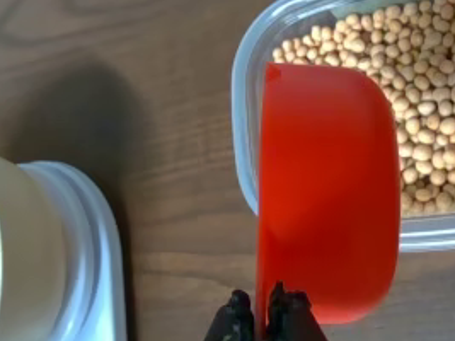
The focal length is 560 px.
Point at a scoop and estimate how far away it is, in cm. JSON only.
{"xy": [329, 164], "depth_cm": 10.2}
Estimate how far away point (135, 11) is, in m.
0.406
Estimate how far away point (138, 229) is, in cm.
37.5
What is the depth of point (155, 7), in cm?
39.7
